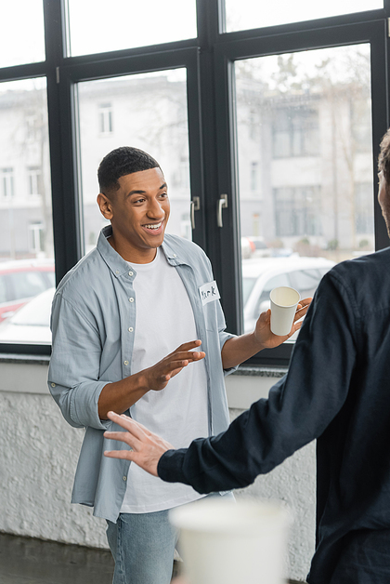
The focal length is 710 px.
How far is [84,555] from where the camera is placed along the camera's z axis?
3.31 meters

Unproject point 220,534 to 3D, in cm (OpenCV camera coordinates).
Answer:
(1, 13, 39)

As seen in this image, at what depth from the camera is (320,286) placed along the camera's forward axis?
1.15m

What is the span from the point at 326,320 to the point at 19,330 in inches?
110

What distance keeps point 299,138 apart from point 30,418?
185cm

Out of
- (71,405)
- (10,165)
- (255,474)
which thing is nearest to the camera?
(255,474)

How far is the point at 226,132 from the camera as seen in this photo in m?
3.08

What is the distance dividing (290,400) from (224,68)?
2.26m

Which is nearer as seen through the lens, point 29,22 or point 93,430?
point 93,430

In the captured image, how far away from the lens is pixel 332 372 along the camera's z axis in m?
1.10

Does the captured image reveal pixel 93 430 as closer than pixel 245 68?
Yes

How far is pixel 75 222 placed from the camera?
11.3 feet

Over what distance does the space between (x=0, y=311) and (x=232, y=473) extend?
282 centimetres

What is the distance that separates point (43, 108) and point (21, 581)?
88.3 inches

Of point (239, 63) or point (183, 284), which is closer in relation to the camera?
point (183, 284)

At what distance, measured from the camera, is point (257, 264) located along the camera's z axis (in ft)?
10.2

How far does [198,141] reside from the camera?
3.14 meters

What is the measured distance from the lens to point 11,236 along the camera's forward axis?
371 cm

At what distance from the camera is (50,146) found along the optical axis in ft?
11.5

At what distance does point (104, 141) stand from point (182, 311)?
1.82 m

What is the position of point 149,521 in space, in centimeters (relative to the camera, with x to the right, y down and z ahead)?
(-11, 55, 169)

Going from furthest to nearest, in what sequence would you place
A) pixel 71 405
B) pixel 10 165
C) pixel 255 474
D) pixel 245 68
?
pixel 10 165 > pixel 245 68 > pixel 71 405 > pixel 255 474

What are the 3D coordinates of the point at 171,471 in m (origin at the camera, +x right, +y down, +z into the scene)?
(-0.04, 0.31, 1.21)
